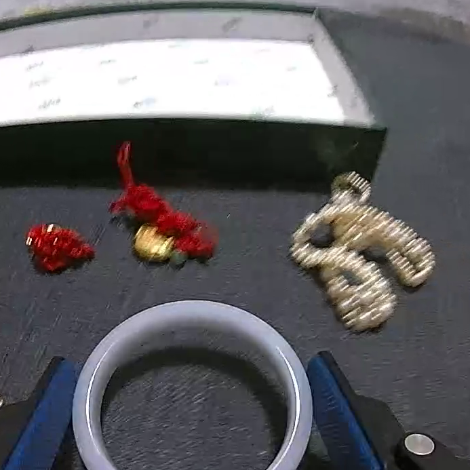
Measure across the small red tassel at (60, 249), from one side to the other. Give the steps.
True size ≈ 1.9 cm
Edge pixels: (51, 223), (67, 266)
Apparent size = sqrt((67 - 51)^2 + (266 - 223)^2) = 46 px
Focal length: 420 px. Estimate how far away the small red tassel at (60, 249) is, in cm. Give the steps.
Distance from the camera = focal length * true size / apparent size = 420 * 1.9 / 46 = 17.3 cm
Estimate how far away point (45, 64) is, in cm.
32.1
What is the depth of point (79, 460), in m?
0.118
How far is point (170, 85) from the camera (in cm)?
27.4
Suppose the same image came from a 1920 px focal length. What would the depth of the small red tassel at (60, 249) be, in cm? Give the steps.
Distance from the camera = focal length * true size / apparent size = 1920 * 1.9 / 46 = 79.3 cm
